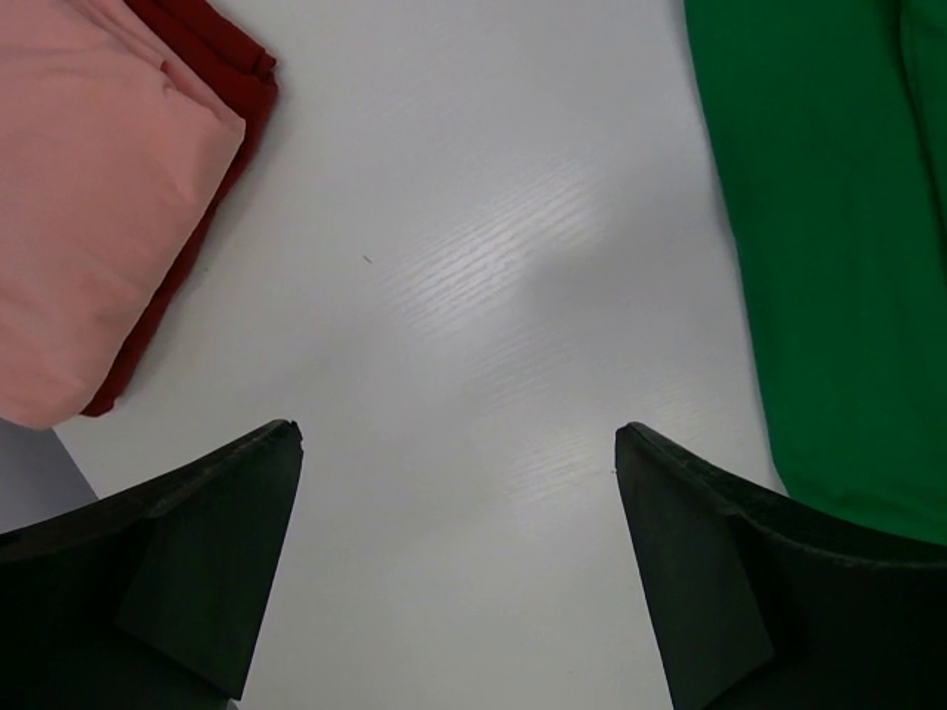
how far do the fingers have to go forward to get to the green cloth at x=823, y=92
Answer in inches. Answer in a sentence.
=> Ignoring sideways offset, the green cloth at x=823, y=92 is ahead of the fingertips along the gripper's axis by 7.2 in.
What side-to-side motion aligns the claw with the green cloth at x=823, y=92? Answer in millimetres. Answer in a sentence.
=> To line the gripper up with the green cloth at x=823, y=92, it needs to move 167 mm right.
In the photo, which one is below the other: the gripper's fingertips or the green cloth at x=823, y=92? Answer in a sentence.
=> In the photo, the gripper's fingertips are below the green cloth at x=823, y=92.
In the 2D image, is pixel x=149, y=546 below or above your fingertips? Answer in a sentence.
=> In the 2D image, pixel x=149, y=546 is below the fingertips.
